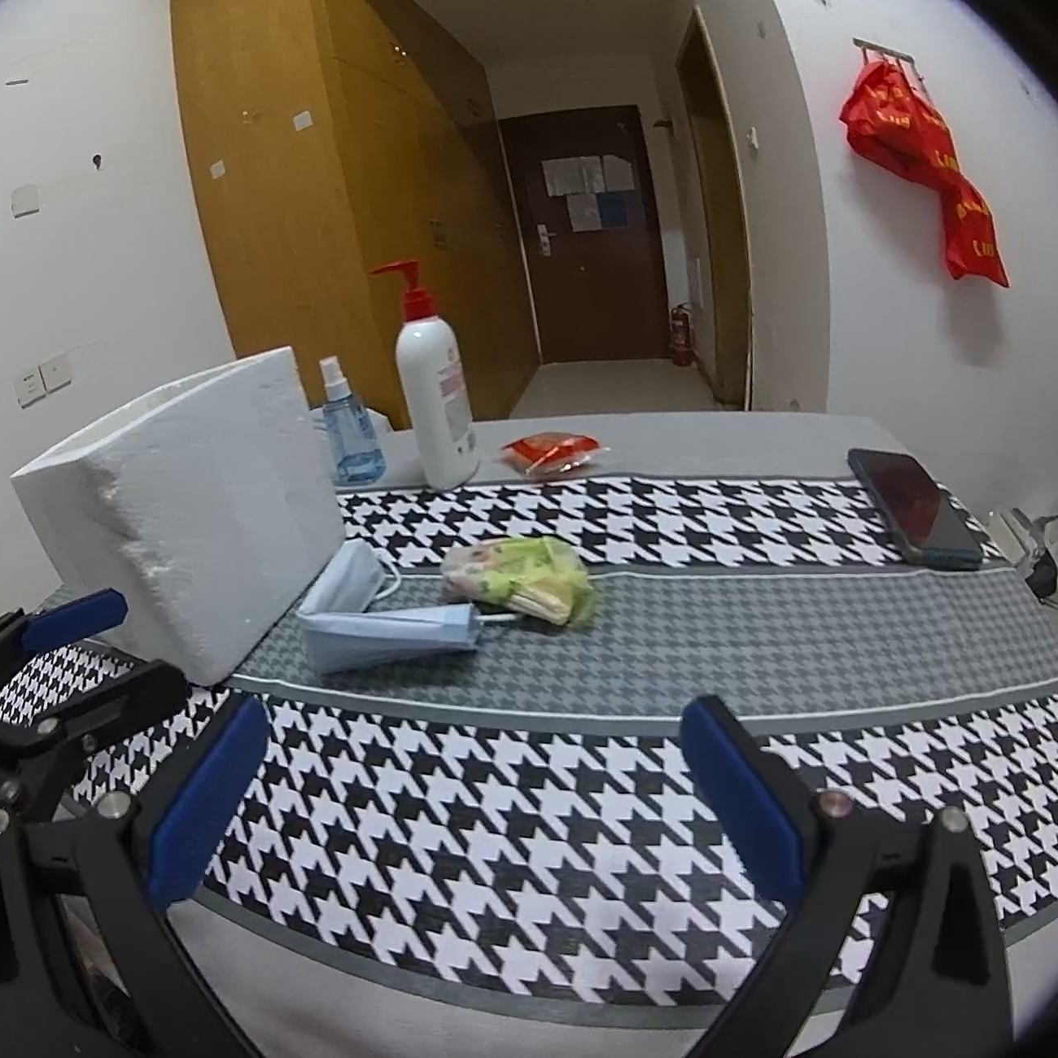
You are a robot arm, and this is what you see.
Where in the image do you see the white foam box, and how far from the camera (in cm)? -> 187,521, 24.4 cm
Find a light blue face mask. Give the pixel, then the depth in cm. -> 390,622, 23.4 cm
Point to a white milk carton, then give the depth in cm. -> This photo doesn't show any white milk carton.
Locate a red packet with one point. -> 548,452
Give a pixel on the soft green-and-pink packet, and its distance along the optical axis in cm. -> 520,578, 26.7 cm
